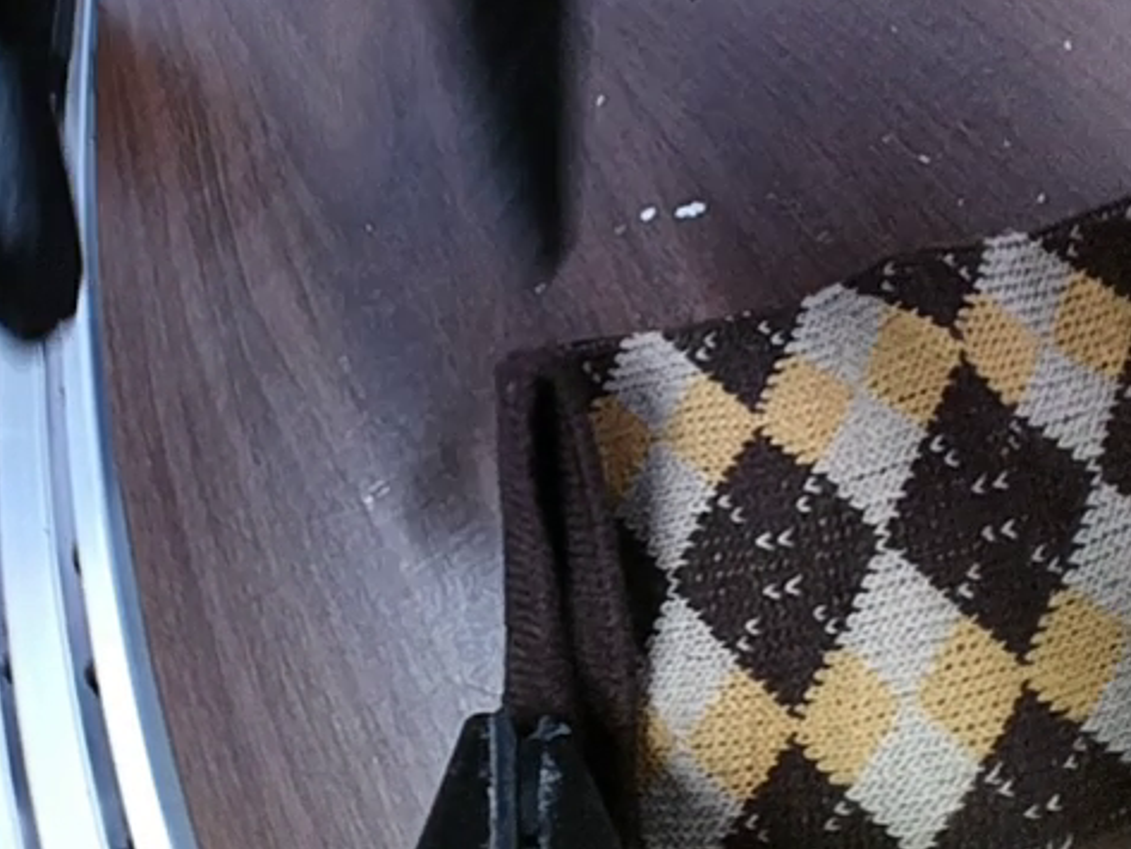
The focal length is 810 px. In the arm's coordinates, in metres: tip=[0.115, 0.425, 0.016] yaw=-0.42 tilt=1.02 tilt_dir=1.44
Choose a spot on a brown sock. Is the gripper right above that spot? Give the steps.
Brown sock: pixel (902, 536)
Going straight down, the gripper lands at: (542, 747)
Error right in the picture ≈ 0.049 m
Error up in the picture ≈ 0.020 m
Picture right, in the arm's axes = (cos(yaw), sin(yaw)) = (cos(-0.42), sin(-0.42)) = (0.913, -0.408)
Picture up, in the arm's axes = (-sin(yaw), cos(yaw)) = (0.408, 0.913)
Move = error right · picture right + error up · picture up = 0.049 · (0.913, -0.408) + 0.020 · (0.408, 0.913) = (0.053, -0.002) m
Target = tip + move = (0.115, 0.425) + (0.053, -0.002) = (0.168, 0.423) m
Length of the move = √(0.053² + (-0.002)²) = 0.053 m
Lined up (within 0.02 m)? 0.053 ≥ 0.02, so no
